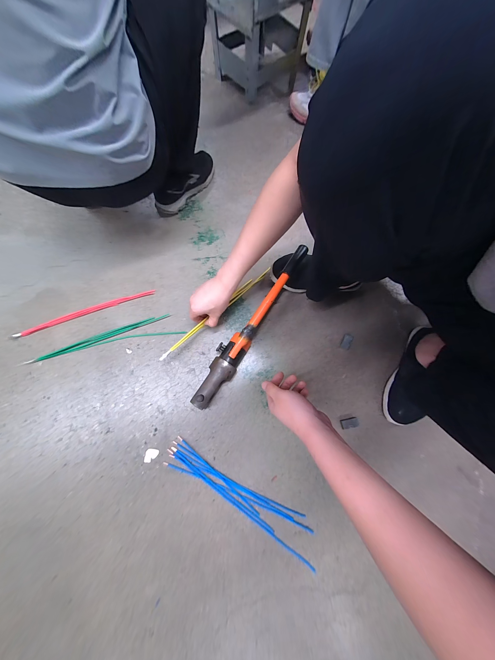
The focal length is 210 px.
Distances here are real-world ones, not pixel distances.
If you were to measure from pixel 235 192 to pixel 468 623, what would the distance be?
0.928m

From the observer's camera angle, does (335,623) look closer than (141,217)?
Yes

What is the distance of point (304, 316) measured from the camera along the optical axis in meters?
0.616

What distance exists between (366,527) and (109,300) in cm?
71.3

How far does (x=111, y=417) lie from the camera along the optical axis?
1.767 ft

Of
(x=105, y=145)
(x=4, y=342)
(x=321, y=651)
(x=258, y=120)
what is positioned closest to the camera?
(x=105, y=145)

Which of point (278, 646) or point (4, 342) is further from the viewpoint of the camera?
point (4, 342)

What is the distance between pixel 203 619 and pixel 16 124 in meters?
0.994

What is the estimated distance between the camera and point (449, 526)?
500mm

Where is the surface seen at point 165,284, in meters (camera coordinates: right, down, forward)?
(-0.244, -0.135, 0.629)

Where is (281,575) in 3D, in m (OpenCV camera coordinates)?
(0.075, 0.536, 0.462)

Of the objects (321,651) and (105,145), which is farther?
(321,651)

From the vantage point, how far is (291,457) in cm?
51.9

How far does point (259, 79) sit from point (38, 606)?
1.662 m

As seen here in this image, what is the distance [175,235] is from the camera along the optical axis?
0.677 m

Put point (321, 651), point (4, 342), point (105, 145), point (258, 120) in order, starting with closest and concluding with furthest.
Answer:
point (105, 145) → point (321, 651) → point (4, 342) → point (258, 120)

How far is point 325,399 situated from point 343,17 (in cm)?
104.6

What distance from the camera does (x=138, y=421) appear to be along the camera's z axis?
0.536 metres

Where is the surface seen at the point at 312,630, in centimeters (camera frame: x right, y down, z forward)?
(13.7, 63.6, 44.7)

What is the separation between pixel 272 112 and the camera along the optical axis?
85.6 cm

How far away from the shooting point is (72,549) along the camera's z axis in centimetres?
47.0

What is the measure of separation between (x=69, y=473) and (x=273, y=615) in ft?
1.811

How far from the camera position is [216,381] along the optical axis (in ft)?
1.652
